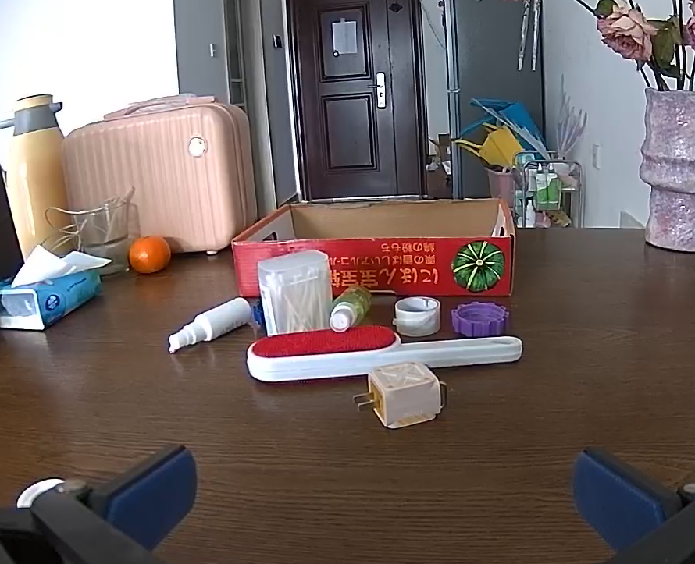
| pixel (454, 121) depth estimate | 327.1 cm. |
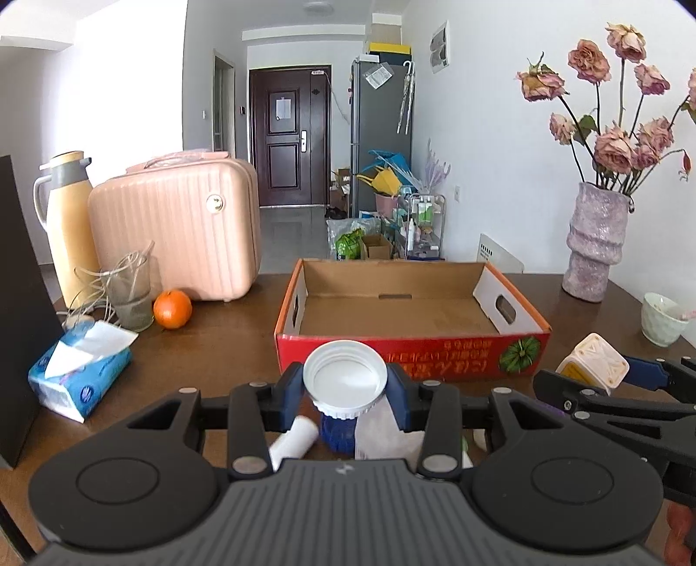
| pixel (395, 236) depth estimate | 238.6 cm. |
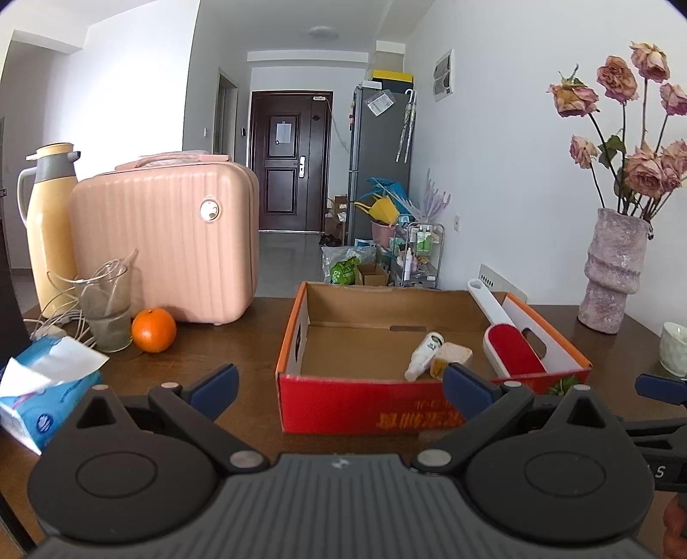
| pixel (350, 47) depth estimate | 328.3 cm. |
